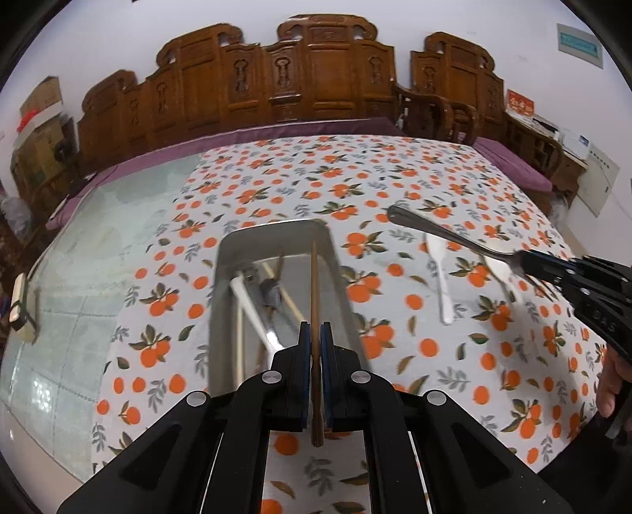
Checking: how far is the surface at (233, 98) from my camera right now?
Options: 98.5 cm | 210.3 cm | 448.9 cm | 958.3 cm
98.5 cm

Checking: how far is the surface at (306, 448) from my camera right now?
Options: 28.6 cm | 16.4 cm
16.4 cm

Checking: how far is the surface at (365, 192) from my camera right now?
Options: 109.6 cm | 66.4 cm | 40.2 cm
40.2 cm

